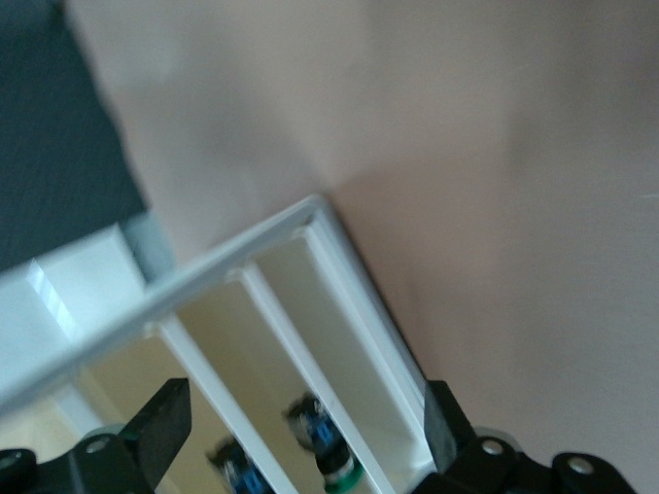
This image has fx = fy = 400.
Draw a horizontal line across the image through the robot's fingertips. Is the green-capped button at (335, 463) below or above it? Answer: In the image, the green-capped button at (335, 463) is below the robot's fingertips.
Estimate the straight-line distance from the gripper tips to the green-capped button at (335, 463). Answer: It measures 0.196m.
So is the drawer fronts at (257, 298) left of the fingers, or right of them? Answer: From what I can see, left.
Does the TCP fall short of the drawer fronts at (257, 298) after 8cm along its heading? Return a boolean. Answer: True
